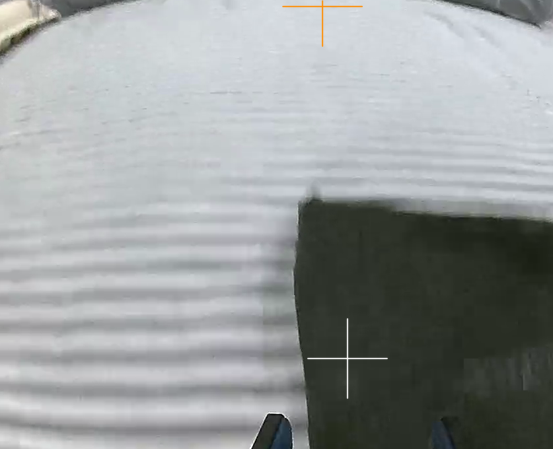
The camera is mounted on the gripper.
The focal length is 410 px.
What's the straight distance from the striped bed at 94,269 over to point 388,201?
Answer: ~18.4cm
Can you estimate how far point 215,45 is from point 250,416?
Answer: ~46.2cm
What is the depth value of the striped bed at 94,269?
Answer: ~21.6cm
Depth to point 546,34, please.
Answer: ~84.1cm
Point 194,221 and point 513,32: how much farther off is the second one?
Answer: ~49.9cm
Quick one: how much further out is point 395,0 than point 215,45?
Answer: ~29.7cm
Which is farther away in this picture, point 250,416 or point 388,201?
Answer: Point 388,201
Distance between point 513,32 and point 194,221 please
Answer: ~87.5cm
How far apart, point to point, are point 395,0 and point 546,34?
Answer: ~44.9cm
